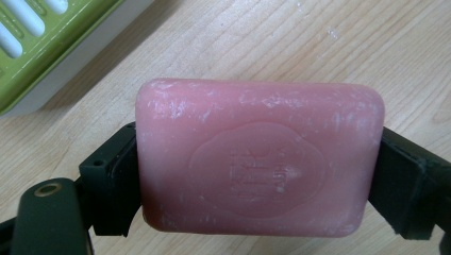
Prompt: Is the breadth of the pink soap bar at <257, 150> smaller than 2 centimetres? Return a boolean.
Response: False

